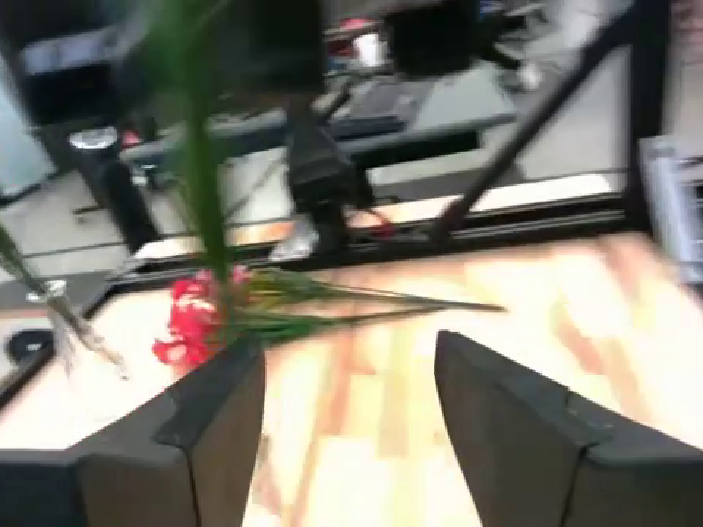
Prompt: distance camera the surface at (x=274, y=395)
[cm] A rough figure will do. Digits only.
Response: 45

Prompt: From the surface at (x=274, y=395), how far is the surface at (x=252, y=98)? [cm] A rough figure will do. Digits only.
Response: 36

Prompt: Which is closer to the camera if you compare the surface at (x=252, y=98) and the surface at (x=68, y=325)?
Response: surface at (x=252, y=98)

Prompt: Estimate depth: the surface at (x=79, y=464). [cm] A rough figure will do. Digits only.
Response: 3

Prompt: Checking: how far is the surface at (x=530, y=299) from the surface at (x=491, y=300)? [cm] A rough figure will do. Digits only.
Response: 4

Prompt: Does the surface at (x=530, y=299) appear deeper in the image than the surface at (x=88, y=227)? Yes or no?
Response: no

